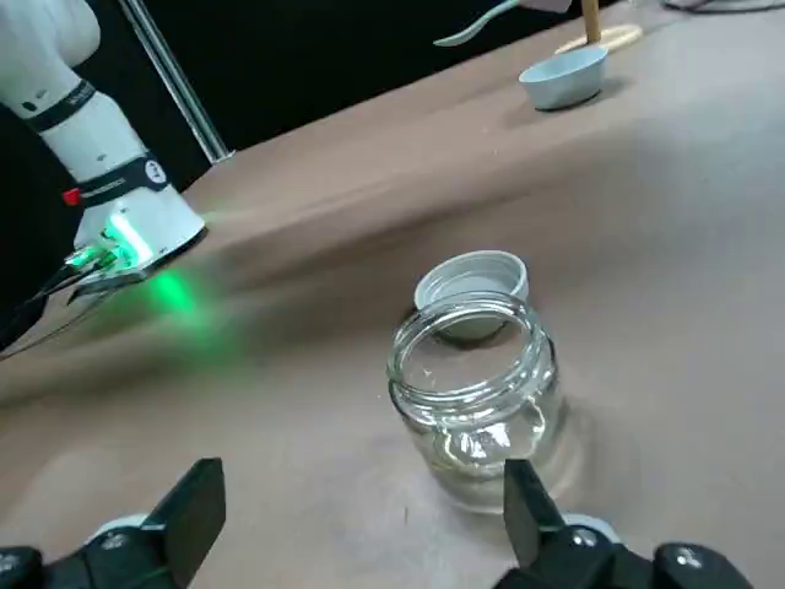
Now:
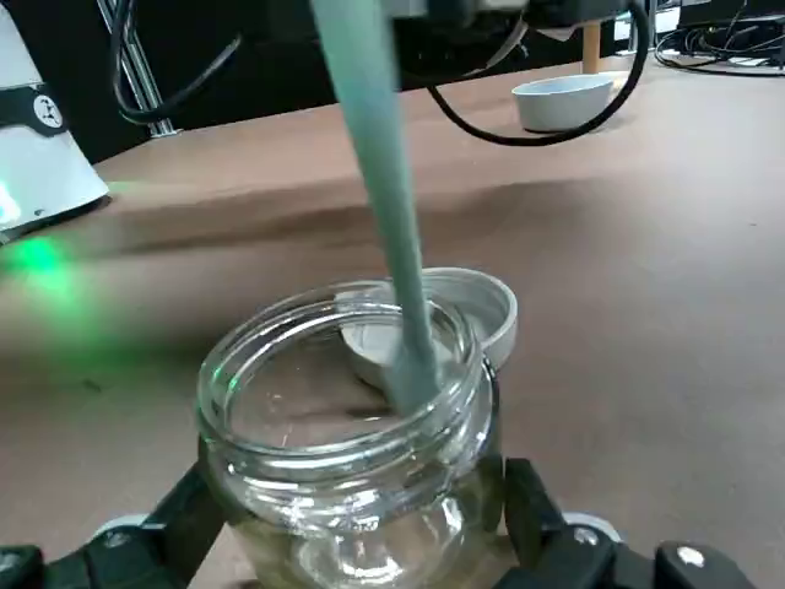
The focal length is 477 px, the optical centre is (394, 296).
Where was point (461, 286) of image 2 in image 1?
[486, 261]
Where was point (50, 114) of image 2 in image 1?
[157, 173]
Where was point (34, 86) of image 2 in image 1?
[144, 155]
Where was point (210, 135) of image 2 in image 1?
[263, 153]
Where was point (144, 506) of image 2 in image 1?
[320, 419]
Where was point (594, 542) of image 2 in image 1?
on the gripper
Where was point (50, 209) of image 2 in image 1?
[170, 246]
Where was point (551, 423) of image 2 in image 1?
[547, 341]
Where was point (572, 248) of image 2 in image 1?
[567, 220]
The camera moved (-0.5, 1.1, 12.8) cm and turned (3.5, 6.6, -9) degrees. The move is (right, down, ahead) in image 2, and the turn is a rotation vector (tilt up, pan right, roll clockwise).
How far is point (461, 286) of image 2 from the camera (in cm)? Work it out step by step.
Match in image 1: (486, 261)
Lens distortion: small
Corrected for the turn = (486, 261) rotated by (-3.5, -6.6, 9) degrees = (432, 301)
Disparity in x = 432 - 461 = -29 px
Pixels from centre = 432 - 394 = 38 px
Depth = (focal length * move right - pixels from centre * move ahead) / disparity = (477 * (-0.5) - 38 * 12.8) / (-29) = (-238.5 - 486.4) / (-29) = -724.9 / (-29) = 25.0 cm
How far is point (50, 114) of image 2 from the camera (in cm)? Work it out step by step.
Match in image 1: (157, 173)
Lens distortion: small
Corrected for the turn = (157, 173) rotated by (-3.5, -6.6, 9) degrees = (111, 155)
Disparity in x = 111 - 50 = 61 px
Pixels from centre = 111 - 394 = -283 px
Depth = (focal length * move right - pixels from centre * move ahead) / disparity = (477 * (-0.5) - (-283) * 12.8) / 61 = (-238.5 - (-3622.4)) / 61 = 3383.9 / 61 = 55.5 cm
